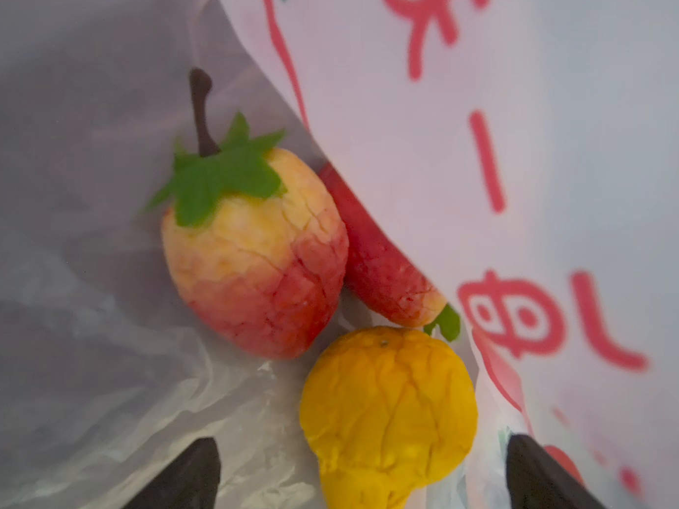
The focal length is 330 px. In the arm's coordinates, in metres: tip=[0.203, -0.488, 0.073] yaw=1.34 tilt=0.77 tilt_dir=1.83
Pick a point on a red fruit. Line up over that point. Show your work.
Red fruit: at (381, 270)
Spot straight below the gripper: (268, 391)
Gap right in the image ~ 0.030 m
Gap up in the image ~ 0.046 m
Image right, in the arm's axes = (cos(yaw), sin(yaw)) = (cos(1.34), sin(1.34)) = (0.229, 0.973)
Image up, in the arm's axes = (-sin(yaw), cos(yaw)) = (-0.973, 0.229)
Move = gap right * image right + gap up * image up = 0.030 * (0.229, 0.973) + 0.046 * (-0.973, 0.229) = (-0.038, 0.040) m
Goal = tip + move = (0.203, -0.488) + (-0.038, 0.040) = (0.165, -0.448) m
Distance to move = sqrt((-0.038)**2 + 0.040**2) = 0.055 m
Lined up to begin with (within 0.02 m)? 0.055 >= 0.02, so no
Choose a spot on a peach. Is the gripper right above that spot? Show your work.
Peach: at (255, 264)
Spot straight below the gripper: (268, 391)
Gap right in the image ~ -0.017 m
Gap up in the image ~ 0.052 m
Image right, in the arm's axes = (cos(yaw), sin(yaw)) = (cos(1.34), sin(1.34)) = (0.229, 0.973)
Image up, in the arm's axes = (-sin(yaw), cos(yaw)) = (-0.973, 0.229)
Move = gap right * image right + gap up * image up = -0.017 * (0.229, 0.973) + 0.052 * (-0.973, 0.229) = (-0.054, -0.005) m
Goal = tip + move = (0.203, -0.488) + (-0.054, -0.005) = (0.149, -0.493) m
Distance to move = sqrt((-0.054)**2 + (-0.005)**2) = 0.054 m
Lined up (within 0.02 m)? 0.054 >= 0.02, so no
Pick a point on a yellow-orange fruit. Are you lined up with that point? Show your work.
Yellow-orange fruit: at (388, 403)
Spot straight below the gripper: (268, 391)
Gap right in the image ~ 0.022 m
Gap up in the image ~ 0.005 m (measured in the arm's xy plane; from this camera angle, the point appears below the landing spot)
Image right, in the arm's axes = (cos(yaw), sin(yaw)) = (cos(1.34), sin(1.34)) = (0.229, 0.973)
Image up, in the arm's axes = (-sin(yaw), cos(yaw)) = (-0.973, 0.229)
Move = gap right * image right + gap up * image up = 0.022 * (0.229, 0.973) + 0.005 * (-0.973, 0.229) = (0.000, 0.023) m
Goal = tip + move = (0.203, -0.488) + (0.000, 0.023) = (0.203, -0.465) m
Distance to move = sqrt(0.000**2 + 0.023**2) = 0.023 m
Lined up (within 0.02 m)? 0.023 >= 0.02, so no
